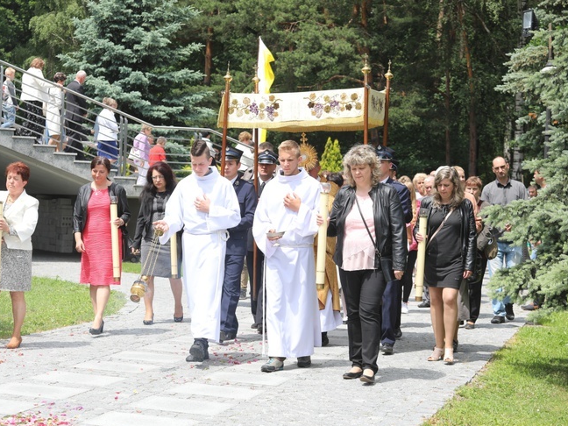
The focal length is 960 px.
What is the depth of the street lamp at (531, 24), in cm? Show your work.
Endpoints: (529, 8), (529, 36)
Real size ≈ 38.1 cm
Size in pixels = 36 - 8 = 28 px
Distance = focal length × real size / size in pixels = 960 × 38.1 / 28 = 1306.3 cm
